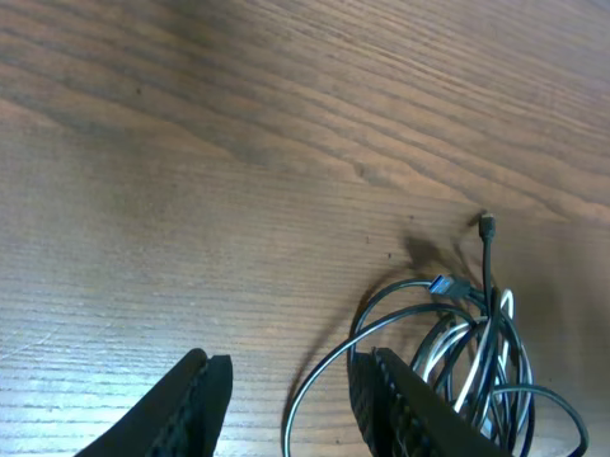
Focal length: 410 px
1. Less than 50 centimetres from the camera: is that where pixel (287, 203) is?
yes
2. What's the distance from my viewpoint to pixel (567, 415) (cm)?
about 34.5 centimetres
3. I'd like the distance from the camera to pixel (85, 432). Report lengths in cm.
about 20.2 centimetres
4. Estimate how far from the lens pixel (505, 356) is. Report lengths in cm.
about 29.4 centimetres
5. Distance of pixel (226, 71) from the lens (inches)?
about 9.3 inches
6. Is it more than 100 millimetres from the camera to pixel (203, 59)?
yes
